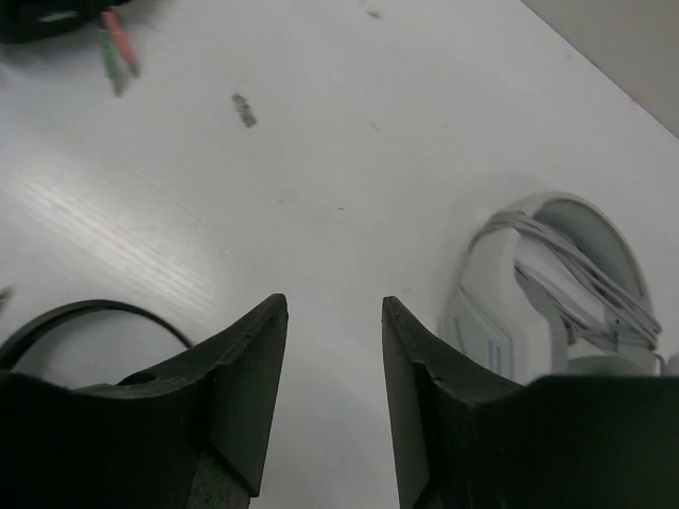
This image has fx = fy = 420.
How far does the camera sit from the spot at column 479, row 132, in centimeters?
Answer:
The depth is 40.8 centimeters.
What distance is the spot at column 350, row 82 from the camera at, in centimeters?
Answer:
37.9 centimeters from the camera.
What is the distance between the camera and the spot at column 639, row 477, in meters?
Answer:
The spot at column 639, row 477 sits about 0.029 meters away.
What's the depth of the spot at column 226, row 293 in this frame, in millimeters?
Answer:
Around 316 millimeters.
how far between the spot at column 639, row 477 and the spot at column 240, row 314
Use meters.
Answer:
~0.306 meters
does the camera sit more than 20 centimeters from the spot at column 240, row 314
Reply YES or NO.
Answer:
YES
